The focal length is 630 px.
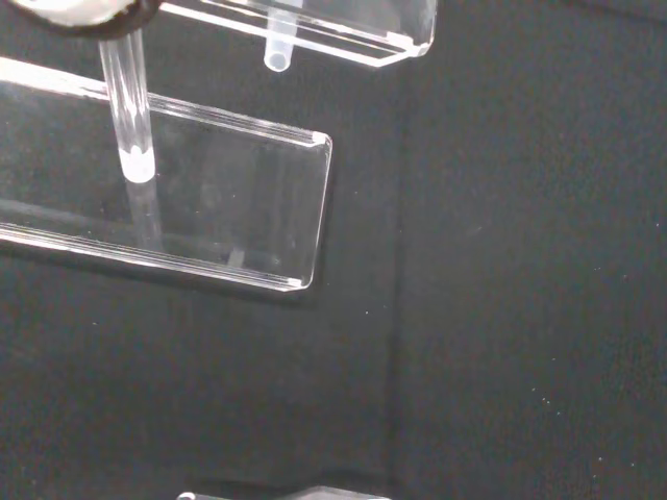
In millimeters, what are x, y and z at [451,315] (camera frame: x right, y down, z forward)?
(63, 35, 350)

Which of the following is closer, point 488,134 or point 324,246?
point 324,246

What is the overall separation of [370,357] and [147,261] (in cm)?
12.4

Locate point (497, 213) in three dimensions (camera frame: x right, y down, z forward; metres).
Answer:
(0.096, -0.023, 0.381)

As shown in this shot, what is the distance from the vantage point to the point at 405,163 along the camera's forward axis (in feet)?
1.25

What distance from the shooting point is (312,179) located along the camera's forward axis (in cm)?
36.1

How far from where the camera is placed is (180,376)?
0.31 m

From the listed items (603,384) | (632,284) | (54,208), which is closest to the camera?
(54,208)

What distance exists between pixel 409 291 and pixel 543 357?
83 mm

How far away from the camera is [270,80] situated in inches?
14.98

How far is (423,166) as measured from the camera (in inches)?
15.03

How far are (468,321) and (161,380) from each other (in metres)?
0.16

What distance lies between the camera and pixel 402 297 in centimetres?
34.7

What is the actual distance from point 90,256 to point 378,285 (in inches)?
5.88

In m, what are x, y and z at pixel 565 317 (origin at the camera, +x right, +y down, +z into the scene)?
(0.130, 0.038, 0.365)

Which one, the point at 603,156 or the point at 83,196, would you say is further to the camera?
the point at 603,156

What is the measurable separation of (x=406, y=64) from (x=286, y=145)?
10.3cm

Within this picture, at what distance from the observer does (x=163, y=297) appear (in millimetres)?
319

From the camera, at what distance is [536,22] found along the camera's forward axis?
445 mm

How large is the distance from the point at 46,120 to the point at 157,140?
5.7 centimetres

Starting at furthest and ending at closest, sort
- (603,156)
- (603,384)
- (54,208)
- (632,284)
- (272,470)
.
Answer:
(603,156), (632,284), (603,384), (54,208), (272,470)

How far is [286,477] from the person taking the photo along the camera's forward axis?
0.988 ft

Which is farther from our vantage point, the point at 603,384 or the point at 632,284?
the point at 632,284
